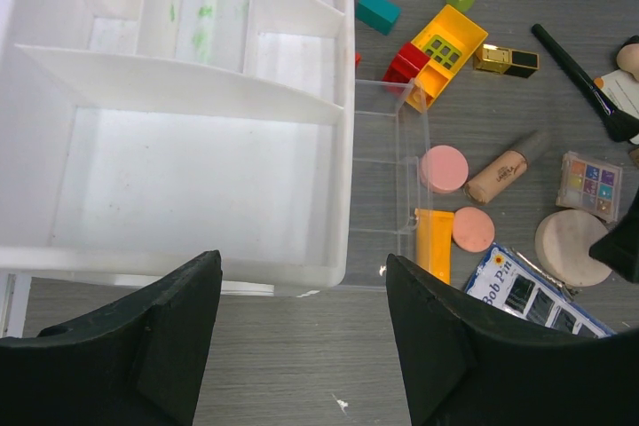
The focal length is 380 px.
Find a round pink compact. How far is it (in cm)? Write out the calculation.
Position in the image: (443, 170)
Edges: (444, 145), (444, 193)
Apparent span = 193 − 145 = 48 px
True span ≈ 5.6 cm
Distance = focal length × true span / apparent span = 380 × 5.6 / 48 = 44.3 cm
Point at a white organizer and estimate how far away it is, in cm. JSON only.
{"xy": [153, 142], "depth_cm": 21.9}
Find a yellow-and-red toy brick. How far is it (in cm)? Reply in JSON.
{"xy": [448, 40], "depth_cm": 49.2}
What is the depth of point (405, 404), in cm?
39.4
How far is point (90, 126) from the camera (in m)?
0.219
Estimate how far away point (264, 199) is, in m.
0.217
